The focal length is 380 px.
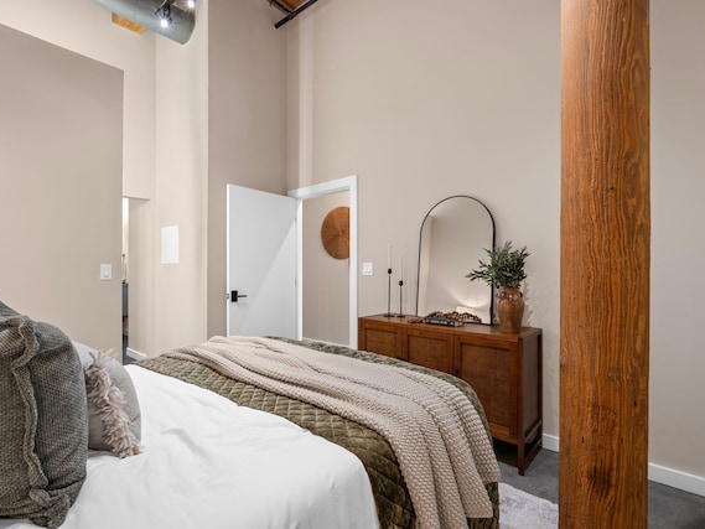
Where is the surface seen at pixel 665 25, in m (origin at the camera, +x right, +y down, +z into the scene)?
(1.76, -1.35, 2.20)

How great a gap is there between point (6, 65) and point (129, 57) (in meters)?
2.03

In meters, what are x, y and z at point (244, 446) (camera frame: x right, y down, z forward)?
(-0.30, 0.51, 1.04)

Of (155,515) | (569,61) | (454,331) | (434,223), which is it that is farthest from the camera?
(434,223)

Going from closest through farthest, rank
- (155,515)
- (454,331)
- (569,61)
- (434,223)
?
(155,515) < (569,61) < (454,331) < (434,223)

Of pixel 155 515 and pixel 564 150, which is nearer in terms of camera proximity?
pixel 155 515

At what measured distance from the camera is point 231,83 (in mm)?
3790

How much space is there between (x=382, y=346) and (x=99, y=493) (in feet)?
7.29

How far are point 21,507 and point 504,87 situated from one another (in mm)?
3243

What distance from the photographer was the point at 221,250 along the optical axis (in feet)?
12.0

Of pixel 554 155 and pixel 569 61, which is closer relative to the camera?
pixel 569 61

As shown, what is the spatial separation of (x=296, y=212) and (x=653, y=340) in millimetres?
3295

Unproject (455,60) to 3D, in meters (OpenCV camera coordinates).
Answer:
(0.82, -1.64, 3.06)

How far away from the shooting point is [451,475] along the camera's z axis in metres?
1.19

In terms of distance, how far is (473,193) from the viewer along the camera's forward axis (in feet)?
9.64

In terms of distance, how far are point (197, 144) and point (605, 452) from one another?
3.88 meters

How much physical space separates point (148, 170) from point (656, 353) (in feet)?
15.8

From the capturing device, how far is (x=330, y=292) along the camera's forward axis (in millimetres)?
4976

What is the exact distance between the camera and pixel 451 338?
2492mm

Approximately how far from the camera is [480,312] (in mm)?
2830

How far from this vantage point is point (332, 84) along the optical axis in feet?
12.8

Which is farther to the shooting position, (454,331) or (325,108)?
(325,108)

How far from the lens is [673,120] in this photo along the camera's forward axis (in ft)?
7.11
